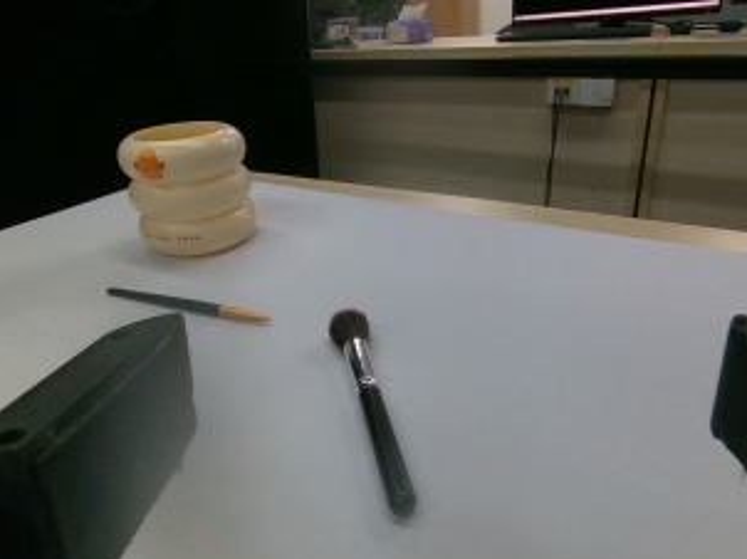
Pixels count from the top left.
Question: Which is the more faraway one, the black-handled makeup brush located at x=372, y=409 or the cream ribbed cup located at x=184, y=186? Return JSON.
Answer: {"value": "cream ribbed cup"}

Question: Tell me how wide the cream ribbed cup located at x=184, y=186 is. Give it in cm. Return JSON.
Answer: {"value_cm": 9.8}

